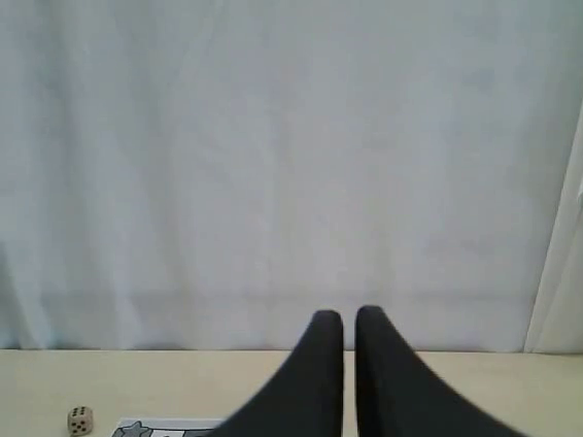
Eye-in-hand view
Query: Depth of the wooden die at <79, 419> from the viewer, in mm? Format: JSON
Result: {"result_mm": 720}
